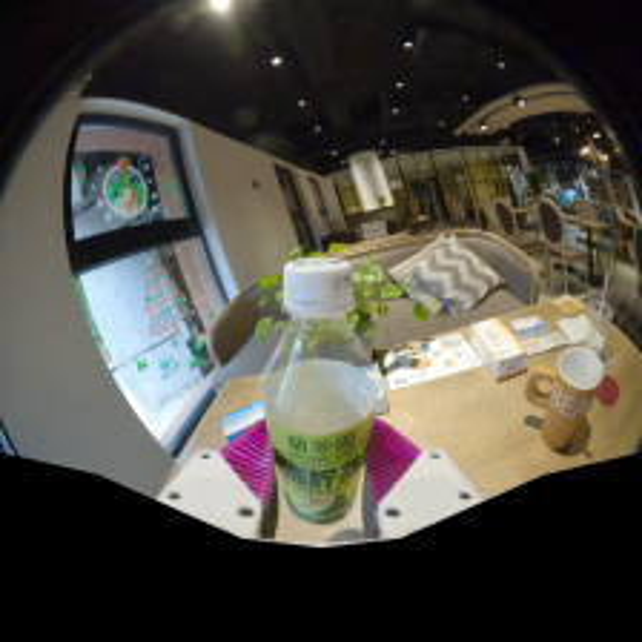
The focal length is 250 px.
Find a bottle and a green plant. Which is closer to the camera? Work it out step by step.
Bottle: at (319, 396), depth ≈ 9.1 cm
Green plant: at (371, 285), depth ≈ 53.1 cm
Compare the depths: 9.1 < 53.1
Answer: bottle
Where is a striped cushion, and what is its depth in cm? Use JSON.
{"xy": [460, 279], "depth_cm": 112.2}
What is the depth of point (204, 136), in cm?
156.1
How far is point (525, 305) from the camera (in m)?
0.933
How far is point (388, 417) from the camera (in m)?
0.416
